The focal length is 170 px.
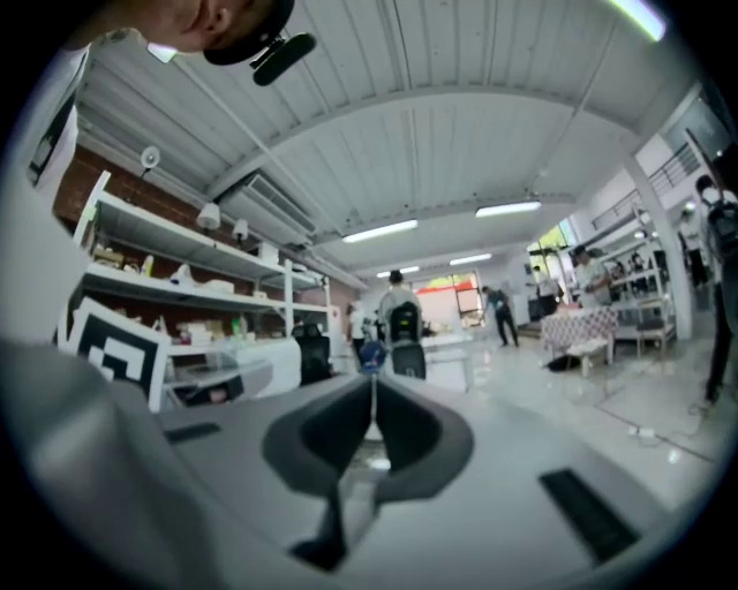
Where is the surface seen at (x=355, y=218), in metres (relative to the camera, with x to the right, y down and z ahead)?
(-0.326, -1.302, 3.000)

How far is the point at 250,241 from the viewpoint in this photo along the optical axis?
228.1 cm

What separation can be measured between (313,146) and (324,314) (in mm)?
2564

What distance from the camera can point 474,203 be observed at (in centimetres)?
269.5

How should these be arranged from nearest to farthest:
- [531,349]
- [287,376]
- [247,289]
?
[287,376] < [247,289] < [531,349]

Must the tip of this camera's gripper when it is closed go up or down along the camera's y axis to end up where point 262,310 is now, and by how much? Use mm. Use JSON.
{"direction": "down", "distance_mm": 215}

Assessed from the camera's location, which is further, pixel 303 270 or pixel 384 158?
pixel 303 270

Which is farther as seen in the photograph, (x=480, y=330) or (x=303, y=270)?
(x=480, y=330)

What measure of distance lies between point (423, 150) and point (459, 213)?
4.739ft

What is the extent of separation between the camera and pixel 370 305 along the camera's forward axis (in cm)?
573.3

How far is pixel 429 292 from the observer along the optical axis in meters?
5.77

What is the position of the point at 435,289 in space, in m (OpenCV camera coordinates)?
(2.092, -0.010, 5.707)

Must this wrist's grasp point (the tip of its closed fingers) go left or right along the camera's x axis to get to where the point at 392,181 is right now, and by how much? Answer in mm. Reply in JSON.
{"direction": "right", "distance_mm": 272}

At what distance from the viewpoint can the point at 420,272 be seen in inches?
218.00

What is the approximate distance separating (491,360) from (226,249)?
15.150 ft

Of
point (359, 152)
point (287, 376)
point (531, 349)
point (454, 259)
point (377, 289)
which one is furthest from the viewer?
point (377, 289)

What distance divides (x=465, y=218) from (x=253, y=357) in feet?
12.88

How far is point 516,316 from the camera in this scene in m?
5.00

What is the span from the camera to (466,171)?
6.625 feet

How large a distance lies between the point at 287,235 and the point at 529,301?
7.36m

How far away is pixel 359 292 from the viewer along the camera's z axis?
5967mm

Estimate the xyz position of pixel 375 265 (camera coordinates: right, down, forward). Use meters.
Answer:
(0.048, -0.722, 5.056)

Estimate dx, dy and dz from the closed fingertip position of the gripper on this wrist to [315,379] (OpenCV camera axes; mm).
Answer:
(-626, 922, 1604)

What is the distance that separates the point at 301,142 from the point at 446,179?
199.4 centimetres

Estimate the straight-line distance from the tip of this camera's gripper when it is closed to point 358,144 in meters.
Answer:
2.22

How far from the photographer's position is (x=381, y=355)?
2794mm
